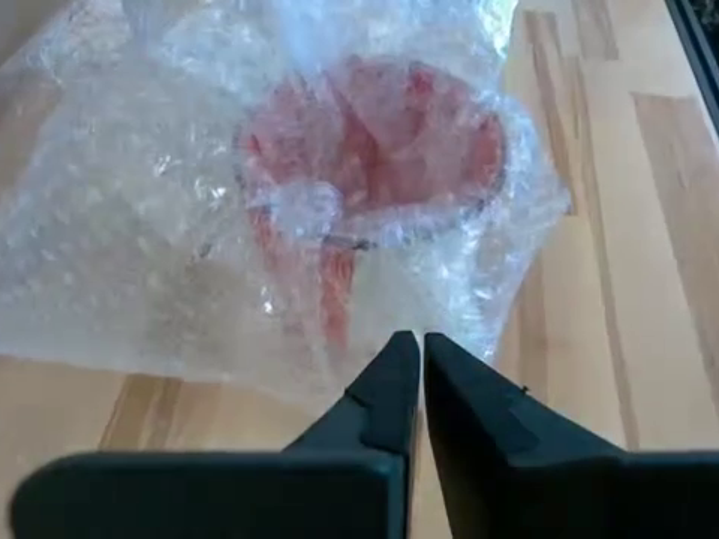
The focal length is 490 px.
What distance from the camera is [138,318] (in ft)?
0.748

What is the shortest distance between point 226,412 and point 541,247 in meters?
0.181

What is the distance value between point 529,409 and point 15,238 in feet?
0.896

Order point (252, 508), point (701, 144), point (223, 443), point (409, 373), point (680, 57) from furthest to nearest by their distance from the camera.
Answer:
point (680, 57) → point (701, 144) → point (223, 443) → point (409, 373) → point (252, 508)

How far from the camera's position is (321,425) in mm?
64

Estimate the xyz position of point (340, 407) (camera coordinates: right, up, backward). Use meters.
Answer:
(-0.003, -0.020, -0.069)

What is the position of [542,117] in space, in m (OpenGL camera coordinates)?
(0.122, 0.101, -0.318)

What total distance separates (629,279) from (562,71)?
177 mm

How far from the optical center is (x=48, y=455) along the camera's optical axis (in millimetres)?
205

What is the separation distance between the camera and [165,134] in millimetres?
273

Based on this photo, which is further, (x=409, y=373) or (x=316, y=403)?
(x=316, y=403)

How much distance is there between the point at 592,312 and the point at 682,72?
22.9cm

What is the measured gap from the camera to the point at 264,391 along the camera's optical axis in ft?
0.708

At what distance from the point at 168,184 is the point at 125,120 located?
59 millimetres

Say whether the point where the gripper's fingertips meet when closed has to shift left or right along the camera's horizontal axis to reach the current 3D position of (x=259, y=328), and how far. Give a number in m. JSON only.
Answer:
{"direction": "left", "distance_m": 0.058}

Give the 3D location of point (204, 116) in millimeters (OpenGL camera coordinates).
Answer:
(-86, 86, -275)

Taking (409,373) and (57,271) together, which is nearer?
(409,373)

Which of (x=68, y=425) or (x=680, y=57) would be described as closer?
(x=68, y=425)

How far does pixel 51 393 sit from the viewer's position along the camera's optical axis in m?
0.220

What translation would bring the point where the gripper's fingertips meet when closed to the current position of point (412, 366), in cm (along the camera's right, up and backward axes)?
(-0.5, 0.3, 2.4)

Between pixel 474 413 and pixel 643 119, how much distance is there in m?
0.329

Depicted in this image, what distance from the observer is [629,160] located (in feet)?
0.976

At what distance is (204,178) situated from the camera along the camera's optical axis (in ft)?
0.839

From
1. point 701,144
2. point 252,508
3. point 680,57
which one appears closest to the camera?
point 252,508

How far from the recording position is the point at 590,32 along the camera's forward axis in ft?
1.219

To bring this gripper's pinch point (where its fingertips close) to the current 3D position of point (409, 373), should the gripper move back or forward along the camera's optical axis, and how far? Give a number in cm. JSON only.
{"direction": "back", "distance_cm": 2.8}

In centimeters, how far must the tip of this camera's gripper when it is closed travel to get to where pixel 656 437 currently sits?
16.2
